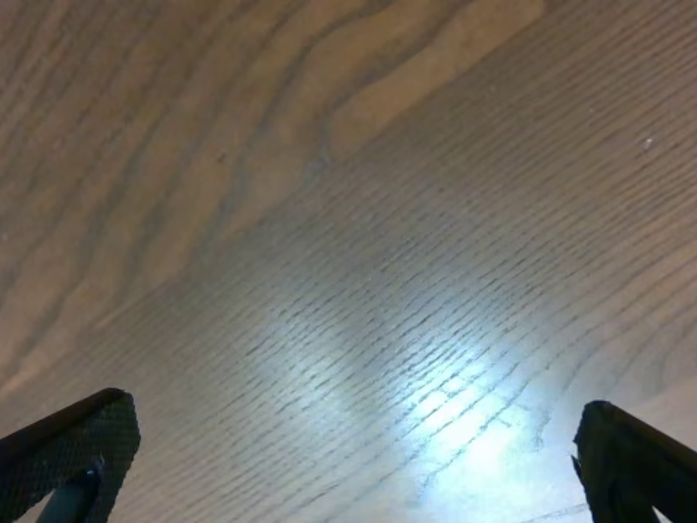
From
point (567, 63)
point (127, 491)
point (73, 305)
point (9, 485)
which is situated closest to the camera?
point (9, 485)

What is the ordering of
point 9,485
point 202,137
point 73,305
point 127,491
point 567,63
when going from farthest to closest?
point 127,491, point 73,305, point 202,137, point 567,63, point 9,485

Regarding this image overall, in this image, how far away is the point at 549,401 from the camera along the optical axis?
22.6cm

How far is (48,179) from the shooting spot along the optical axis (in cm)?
21.1

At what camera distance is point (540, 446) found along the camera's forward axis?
23.4cm

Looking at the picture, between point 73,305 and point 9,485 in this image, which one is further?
point 73,305

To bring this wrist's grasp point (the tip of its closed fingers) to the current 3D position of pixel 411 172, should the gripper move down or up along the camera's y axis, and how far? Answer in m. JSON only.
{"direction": "up", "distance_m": 0.072}

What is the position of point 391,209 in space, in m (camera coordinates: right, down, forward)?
(0.018, -0.022, 0.203)

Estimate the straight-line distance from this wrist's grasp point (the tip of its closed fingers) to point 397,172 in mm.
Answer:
127

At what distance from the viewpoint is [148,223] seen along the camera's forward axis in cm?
21.4

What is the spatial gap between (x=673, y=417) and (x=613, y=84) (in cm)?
15.9

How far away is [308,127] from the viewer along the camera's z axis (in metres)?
0.194

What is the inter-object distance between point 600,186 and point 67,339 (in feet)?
0.850

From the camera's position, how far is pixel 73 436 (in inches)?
3.09

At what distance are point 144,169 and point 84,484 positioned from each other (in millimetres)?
154

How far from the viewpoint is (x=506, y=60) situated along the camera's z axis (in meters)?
0.180

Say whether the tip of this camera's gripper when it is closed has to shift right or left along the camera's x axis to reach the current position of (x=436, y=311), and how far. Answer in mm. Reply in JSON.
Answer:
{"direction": "right", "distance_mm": 40}

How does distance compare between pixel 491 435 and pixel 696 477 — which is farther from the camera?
pixel 491 435

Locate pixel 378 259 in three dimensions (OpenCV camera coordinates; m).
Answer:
(0.013, -0.001, 0.210)

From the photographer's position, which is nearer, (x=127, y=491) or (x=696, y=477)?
(x=696, y=477)

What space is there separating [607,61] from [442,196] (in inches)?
3.15

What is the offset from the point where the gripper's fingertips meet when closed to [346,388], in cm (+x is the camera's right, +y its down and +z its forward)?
(-0.2, 2.8, 13.8)

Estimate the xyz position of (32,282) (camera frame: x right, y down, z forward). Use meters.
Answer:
(-0.153, 0.010, 0.228)

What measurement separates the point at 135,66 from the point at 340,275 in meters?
0.122

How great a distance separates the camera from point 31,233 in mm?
220

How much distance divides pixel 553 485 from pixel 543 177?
0.160 meters

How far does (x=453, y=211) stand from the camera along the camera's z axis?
201 millimetres
